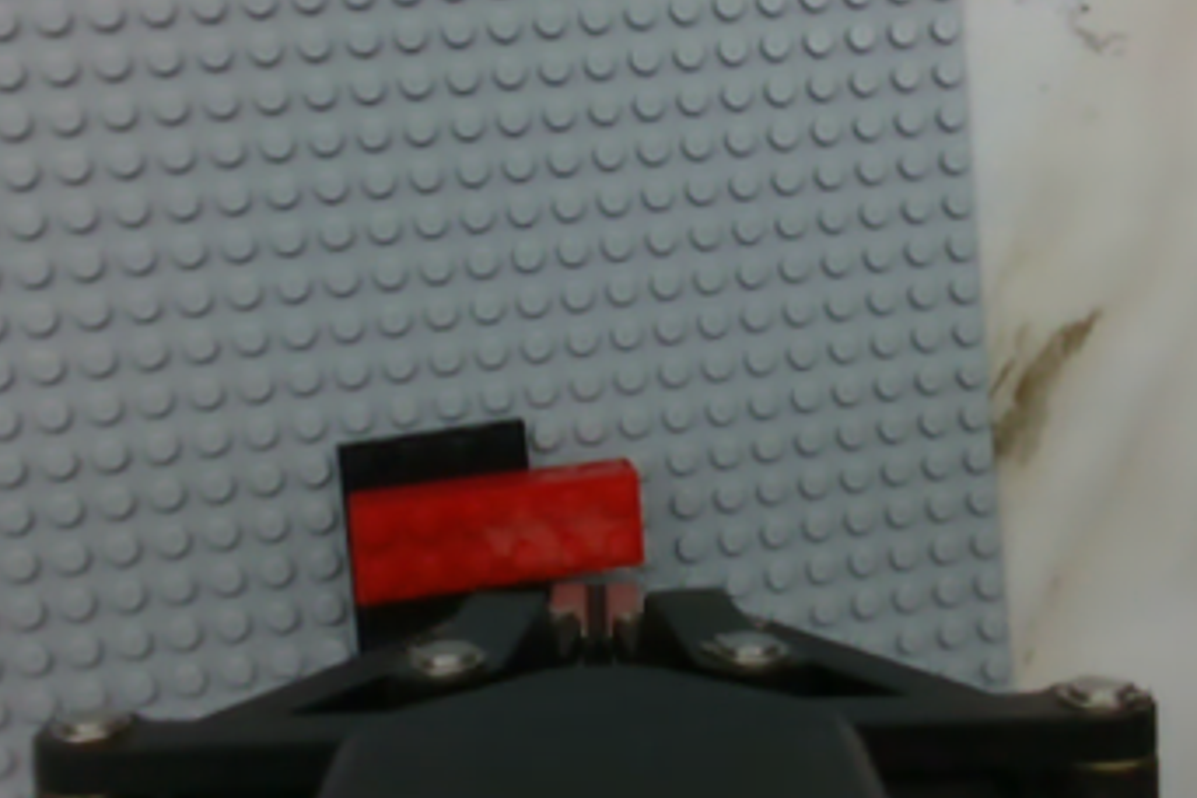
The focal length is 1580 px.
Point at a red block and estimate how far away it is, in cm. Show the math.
Location: (456, 537)
Opposite edges: (352, 550), (640, 511)
Span in the image = sqrt((640 - 352)**2 + (550 - 511)**2) = 291 px
True span ~ 4.8 cm
Distance from the camera = focal length * true span / span in the image = 1580 * 4.8 / 291 = 26.1 cm
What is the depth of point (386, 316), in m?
0.270
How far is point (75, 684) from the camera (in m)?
0.265
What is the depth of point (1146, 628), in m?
0.309
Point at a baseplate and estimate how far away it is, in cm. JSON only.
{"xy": [113, 152], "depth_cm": 25.8}
